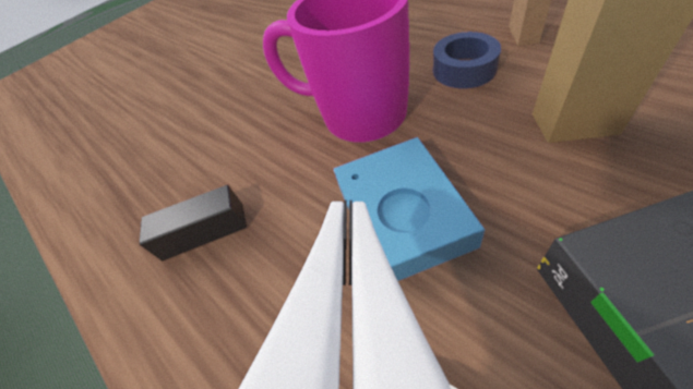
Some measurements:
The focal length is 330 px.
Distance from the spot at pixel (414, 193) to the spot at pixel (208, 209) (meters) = 0.117
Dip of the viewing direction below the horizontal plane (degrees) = 53
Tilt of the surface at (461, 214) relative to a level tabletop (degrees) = 0
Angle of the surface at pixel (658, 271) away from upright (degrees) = 90
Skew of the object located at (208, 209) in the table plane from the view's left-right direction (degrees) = 19
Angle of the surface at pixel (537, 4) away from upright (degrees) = 0
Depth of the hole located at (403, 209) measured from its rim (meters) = 0.005
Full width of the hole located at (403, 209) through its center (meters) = 0.028
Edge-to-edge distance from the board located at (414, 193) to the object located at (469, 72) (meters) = 0.076
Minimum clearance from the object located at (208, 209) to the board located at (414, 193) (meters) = 0.063
